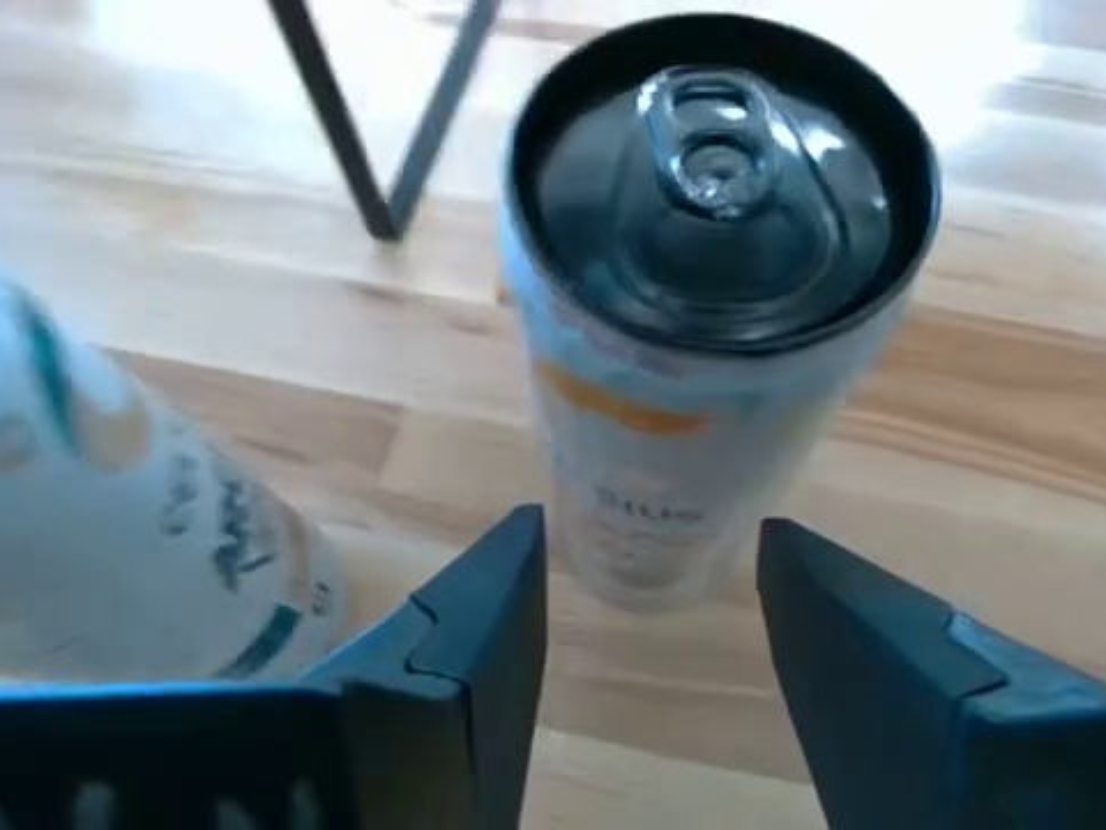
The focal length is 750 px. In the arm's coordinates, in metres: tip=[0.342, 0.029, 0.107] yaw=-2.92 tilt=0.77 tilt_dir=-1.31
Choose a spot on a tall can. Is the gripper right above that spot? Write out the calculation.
Tall can: at (717, 220)
Spot straight below the gripper: (654, 639)
Offset right in the image ≈ 0.004 m
Offset up in the image ≈ 0.029 m
Image right, in the arm's axes = (cos(yaw), sin(yaw)) = (cos(-2.92), sin(-2.92)) = (-0.976, -0.220)
Image up, in the arm's axes = (-sin(yaw), cos(yaw)) = (0.220, -0.976)
Move = offset right × image right + offset up × image up = 0.004 × (-0.976, -0.220) + 0.029 × (0.220, -0.976) = (0.002, -0.029) m
New position = tip + move = (0.342, 0.029) + (0.002, -0.029) = (0.344, 0.000) m
Length of the move = √(0.002² + (-0.029)²) = 0.029 m
Lined up (within 0.02 m)? 0.029 ≥ 0.02, so no
